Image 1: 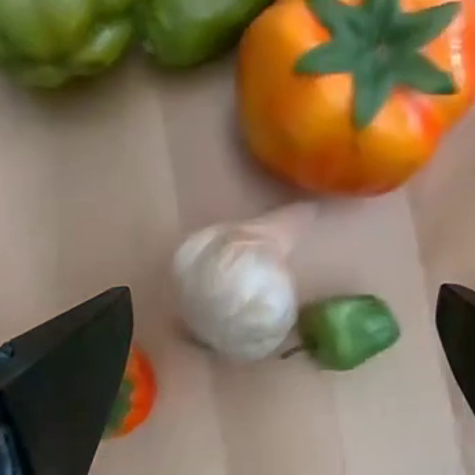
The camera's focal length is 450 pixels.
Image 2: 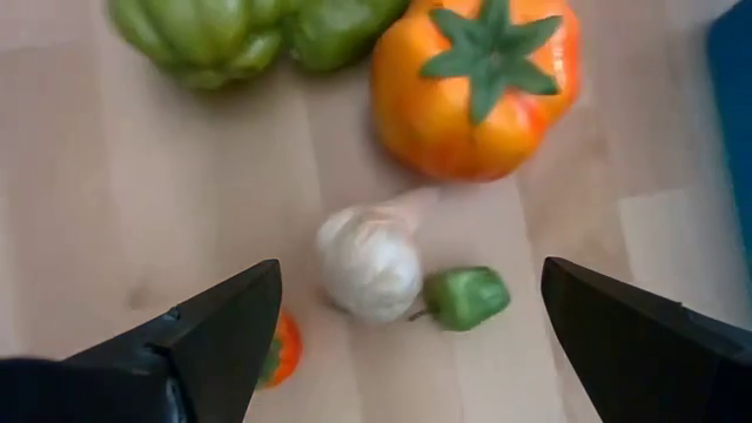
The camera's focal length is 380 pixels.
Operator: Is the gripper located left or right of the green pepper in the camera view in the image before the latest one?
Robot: Right.
